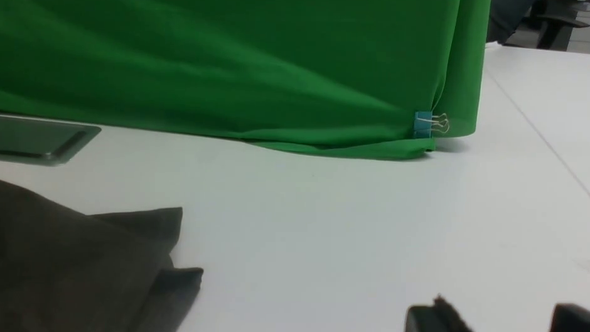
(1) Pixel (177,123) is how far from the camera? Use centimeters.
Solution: 69.9 centimeters
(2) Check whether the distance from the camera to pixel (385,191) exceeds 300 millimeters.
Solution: Yes
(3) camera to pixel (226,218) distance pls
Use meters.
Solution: 0.515 meters
